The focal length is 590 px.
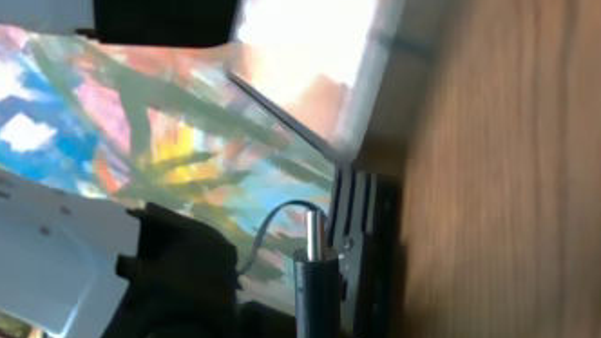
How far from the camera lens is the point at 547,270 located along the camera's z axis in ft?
0.93

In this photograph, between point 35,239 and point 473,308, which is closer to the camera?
point 35,239

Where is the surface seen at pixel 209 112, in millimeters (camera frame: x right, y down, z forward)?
(-165, -100, 1083)

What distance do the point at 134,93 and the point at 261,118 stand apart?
0.769 feet

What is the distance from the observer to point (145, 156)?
121.0cm

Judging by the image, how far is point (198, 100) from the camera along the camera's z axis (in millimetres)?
1065

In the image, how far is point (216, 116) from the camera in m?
1.09

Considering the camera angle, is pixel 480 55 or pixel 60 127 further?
pixel 60 127

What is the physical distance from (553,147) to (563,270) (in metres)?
0.08

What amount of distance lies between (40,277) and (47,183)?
1.17m

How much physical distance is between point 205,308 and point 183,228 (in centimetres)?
4.6

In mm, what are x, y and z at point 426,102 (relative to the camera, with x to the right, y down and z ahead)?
(98, -51, 463)

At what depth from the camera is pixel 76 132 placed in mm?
1192

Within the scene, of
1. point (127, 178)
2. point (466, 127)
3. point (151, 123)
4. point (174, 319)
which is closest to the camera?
point (174, 319)

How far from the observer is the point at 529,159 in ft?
1.09

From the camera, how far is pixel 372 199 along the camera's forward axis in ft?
1.39

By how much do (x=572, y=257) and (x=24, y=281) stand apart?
0.25 meters

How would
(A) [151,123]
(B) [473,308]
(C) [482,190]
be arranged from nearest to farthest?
1. (B) [473,308]
2. (C) [482,190]
3. (A) [151,123]

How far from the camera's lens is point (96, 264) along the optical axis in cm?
27.3

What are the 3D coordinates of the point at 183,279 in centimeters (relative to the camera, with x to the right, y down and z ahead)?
(-5.9, 5.6, 29.6)

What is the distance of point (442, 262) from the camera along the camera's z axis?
358 millimetres

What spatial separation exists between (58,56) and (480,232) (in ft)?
2.98
